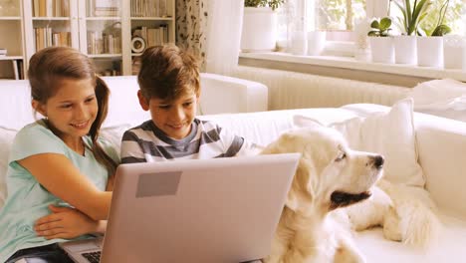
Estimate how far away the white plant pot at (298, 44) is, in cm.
389.5
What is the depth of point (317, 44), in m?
3.850
